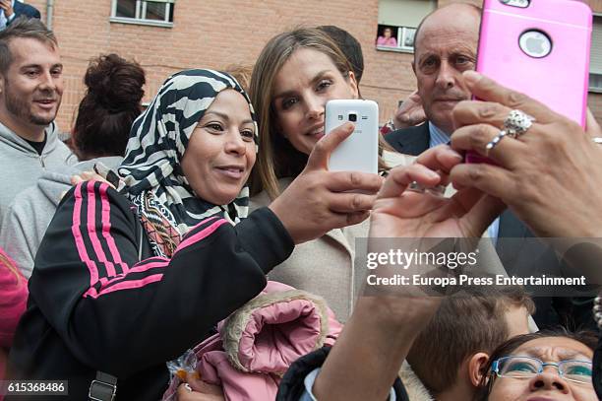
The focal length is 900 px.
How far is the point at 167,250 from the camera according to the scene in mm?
2137

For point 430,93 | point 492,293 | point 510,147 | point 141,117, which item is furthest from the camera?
point 430,93

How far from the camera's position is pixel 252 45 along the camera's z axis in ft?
47.0

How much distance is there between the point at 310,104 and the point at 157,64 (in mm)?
11946

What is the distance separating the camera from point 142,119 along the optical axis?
263 centimetres

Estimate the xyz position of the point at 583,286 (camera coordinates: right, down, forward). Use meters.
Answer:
(0.48, 0.14, 1.53)

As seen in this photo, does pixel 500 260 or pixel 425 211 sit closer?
pixel 425 211

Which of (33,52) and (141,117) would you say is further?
(33,52)

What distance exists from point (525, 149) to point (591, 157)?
0.34ft

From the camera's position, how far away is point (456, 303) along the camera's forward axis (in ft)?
7.15

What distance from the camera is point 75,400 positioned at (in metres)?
1.87

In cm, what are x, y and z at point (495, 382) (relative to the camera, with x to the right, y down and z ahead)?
(42, 39, 194)

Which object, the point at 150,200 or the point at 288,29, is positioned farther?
the point at 288,29

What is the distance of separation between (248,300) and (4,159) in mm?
2153

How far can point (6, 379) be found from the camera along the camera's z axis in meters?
2.02

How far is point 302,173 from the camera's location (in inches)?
74.2

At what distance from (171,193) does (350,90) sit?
2.62ft

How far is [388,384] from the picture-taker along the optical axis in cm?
153

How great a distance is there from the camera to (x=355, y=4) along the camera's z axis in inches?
572

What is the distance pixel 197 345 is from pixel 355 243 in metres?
0.67

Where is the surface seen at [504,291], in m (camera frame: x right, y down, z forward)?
(0.50, 0.22, 2.21)

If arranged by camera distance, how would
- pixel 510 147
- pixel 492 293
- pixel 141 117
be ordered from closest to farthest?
pixel 510 147 → pixel 492 293 → pixel 141 117

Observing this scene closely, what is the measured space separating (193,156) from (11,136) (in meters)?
1.61
